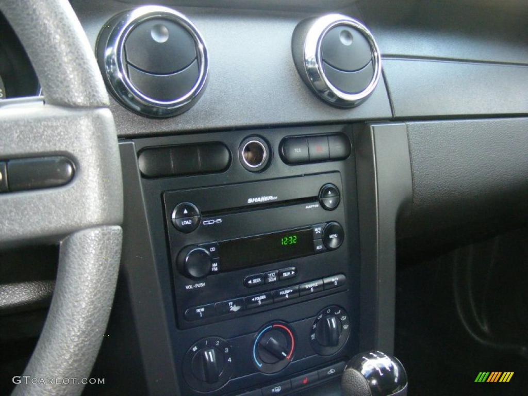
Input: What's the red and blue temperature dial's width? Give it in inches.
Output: 2.2
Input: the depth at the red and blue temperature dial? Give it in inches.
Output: 35.0
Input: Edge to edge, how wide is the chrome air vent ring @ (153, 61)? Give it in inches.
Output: 4.2
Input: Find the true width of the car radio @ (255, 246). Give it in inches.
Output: 7.1
